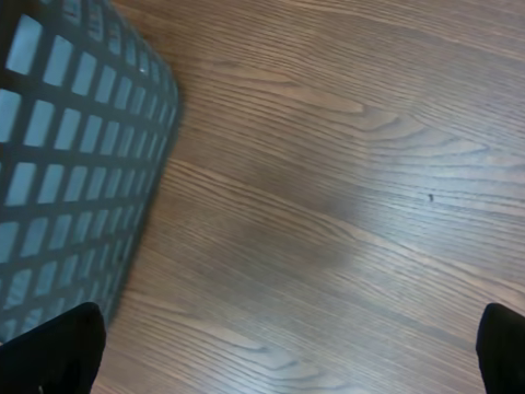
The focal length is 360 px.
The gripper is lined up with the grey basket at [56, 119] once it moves 14 cm to the left and 2 cm up.
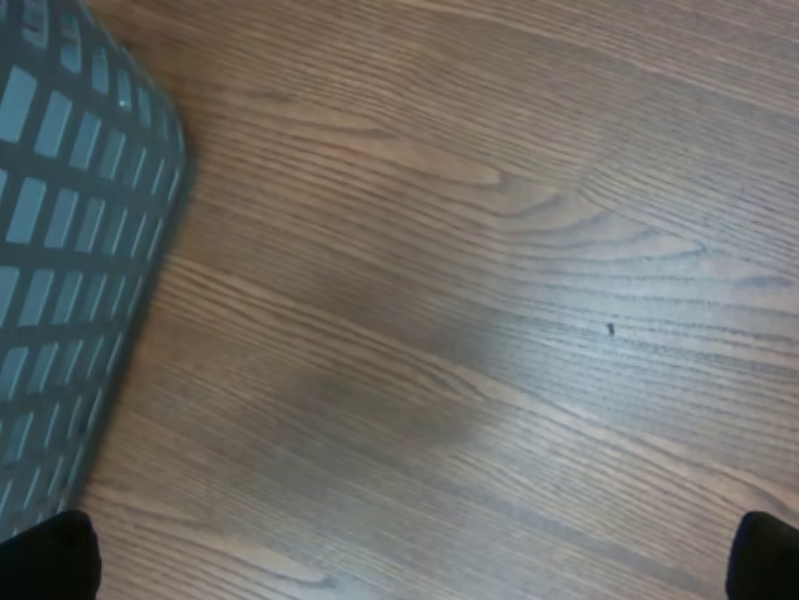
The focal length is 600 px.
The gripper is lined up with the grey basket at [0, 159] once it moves 15 cm to the left and 3 cm up.
